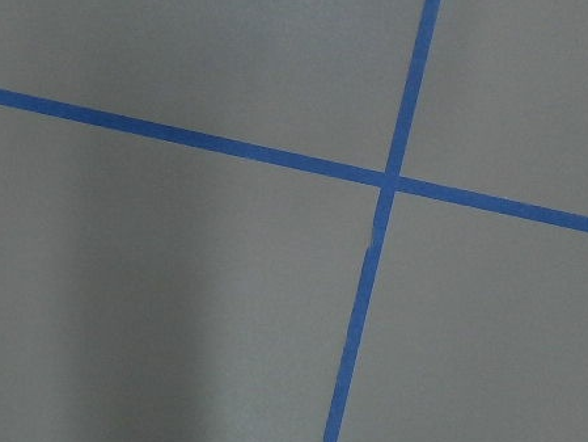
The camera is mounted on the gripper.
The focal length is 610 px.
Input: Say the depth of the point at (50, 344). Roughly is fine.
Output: around 40 centimeters
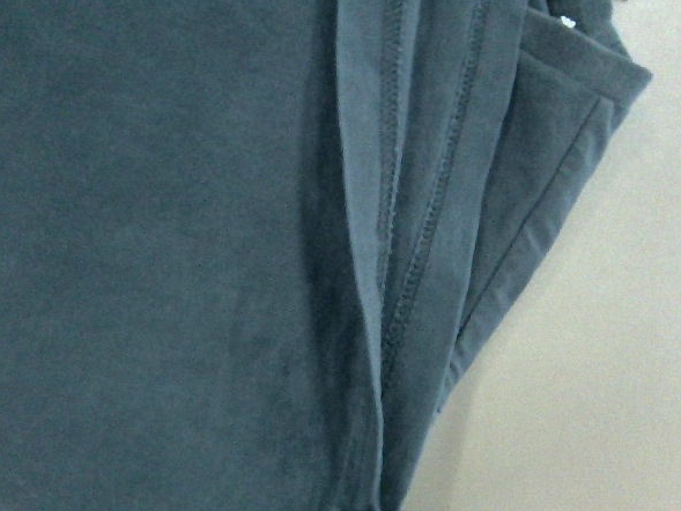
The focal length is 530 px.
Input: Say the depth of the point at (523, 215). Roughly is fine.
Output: around 19 centimeters
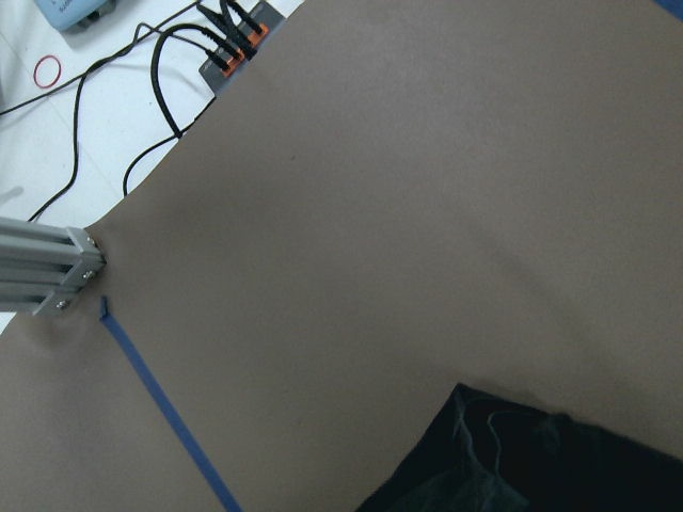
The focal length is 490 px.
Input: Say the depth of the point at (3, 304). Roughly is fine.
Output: around 34 centimeters
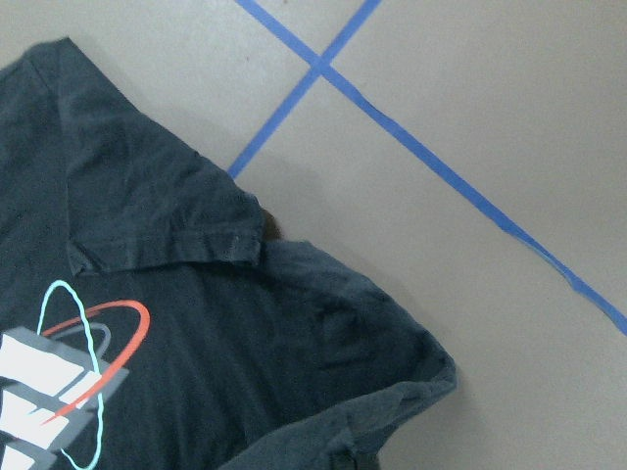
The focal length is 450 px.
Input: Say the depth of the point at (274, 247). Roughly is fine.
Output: around 34 centimeters
